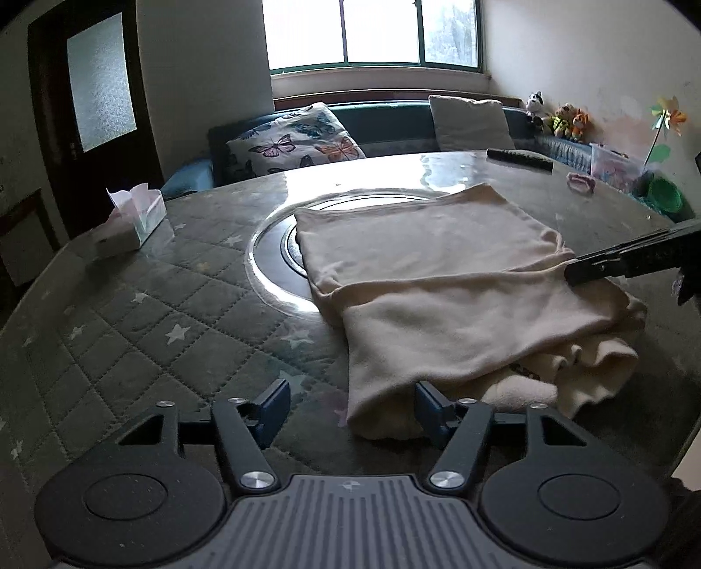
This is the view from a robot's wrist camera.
Input: is the surface at 187,322 more distant from the lens than the surface at 465,87
Output: no
Input: What's the camera depth reading for the surface at 294,131?
Output: Looking through the camera, the surface at 294,131 is about 149.7cm away.
Input: depth from camera for the surface at 110,100
Output: In camera coordinates, the surface at 110,100 has a depth of 147.5cm.
Input: In terms of distance from the camera, does the surface at 554,303 exceed the surface at 144,331?
Output: no
Input: Depth estimate for the surface at 628,308, please.
Output: From the viewpoint of this photo, the surface at 628,308 is 19.1cm away.
